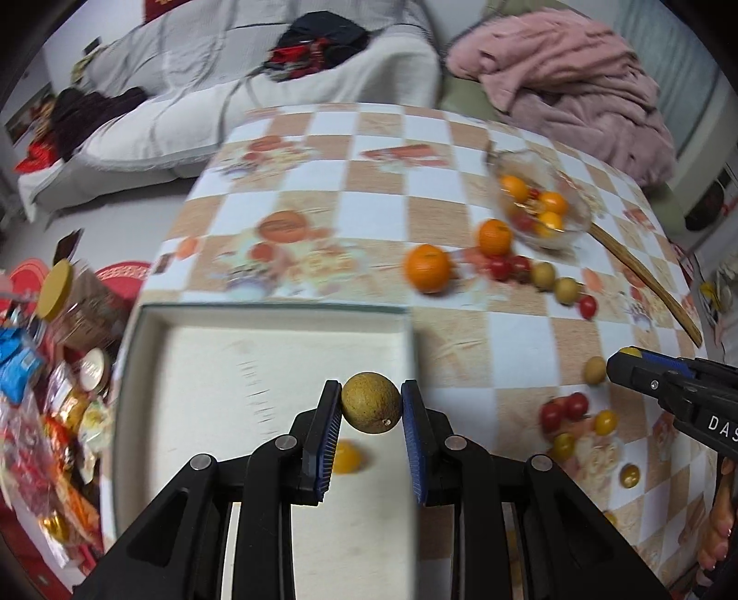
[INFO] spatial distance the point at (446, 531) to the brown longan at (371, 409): 13.1 cm
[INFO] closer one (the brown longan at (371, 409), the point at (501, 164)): the brown longan at (371, 409)
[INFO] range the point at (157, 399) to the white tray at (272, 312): 12.5 cm
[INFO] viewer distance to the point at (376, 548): 14.1 cm
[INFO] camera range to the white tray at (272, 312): 18.7 cm
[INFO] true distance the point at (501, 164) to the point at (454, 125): 13.9 cm
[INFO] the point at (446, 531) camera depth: 14.9 cm
